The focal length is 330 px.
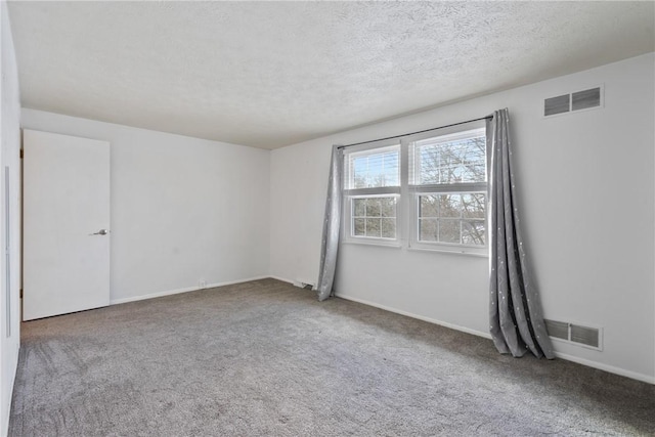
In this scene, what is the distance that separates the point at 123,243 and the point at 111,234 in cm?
19

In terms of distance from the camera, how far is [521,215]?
2.96 meters

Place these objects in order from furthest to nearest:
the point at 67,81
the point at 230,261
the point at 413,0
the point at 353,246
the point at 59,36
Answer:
the point at 230,261 → the point at 353,246 → the point at 67,81 → the point at 59,36 → the point at 413,0

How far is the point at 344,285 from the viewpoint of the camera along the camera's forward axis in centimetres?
468

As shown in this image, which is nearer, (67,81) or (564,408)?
(564,408)

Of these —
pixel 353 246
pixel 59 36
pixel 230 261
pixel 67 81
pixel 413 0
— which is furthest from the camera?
pixel 230 261

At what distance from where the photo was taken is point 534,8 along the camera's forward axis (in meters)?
1.84

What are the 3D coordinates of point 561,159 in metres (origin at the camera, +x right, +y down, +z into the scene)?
(1.97, -0.50, 2.75)

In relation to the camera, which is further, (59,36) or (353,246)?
(353,246)

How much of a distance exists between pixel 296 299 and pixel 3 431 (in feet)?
10.4

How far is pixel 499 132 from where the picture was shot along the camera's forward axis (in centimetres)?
303

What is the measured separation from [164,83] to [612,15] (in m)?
3.30

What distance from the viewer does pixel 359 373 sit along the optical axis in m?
2.54

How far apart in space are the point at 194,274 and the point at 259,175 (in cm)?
202

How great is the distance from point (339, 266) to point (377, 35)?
10.6ft

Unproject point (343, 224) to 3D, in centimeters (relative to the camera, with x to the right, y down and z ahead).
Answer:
(23, 9, 470)

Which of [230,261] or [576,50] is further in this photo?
[230,261]

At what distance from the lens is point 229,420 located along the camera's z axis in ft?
6.40

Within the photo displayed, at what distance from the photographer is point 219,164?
5.36m

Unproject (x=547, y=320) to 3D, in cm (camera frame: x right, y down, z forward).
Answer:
(191, 89, 283)

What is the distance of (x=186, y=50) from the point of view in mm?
2346

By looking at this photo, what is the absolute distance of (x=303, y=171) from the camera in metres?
5.36

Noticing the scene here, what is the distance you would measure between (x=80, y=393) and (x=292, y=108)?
10.1 ft
